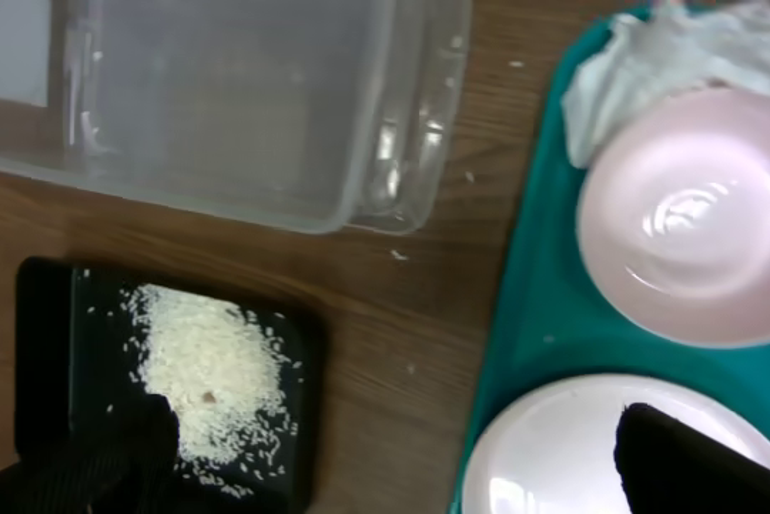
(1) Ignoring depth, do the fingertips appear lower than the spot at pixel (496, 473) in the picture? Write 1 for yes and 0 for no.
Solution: 0
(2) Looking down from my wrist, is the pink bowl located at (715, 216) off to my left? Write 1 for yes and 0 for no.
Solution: 0
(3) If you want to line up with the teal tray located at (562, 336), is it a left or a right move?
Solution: right
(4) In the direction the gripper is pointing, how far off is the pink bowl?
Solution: about 16.5 cm
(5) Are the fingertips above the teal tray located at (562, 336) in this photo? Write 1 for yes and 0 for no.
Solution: 0
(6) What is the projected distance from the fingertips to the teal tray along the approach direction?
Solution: about 16.5 cm
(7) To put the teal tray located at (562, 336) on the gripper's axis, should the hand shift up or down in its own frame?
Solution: down
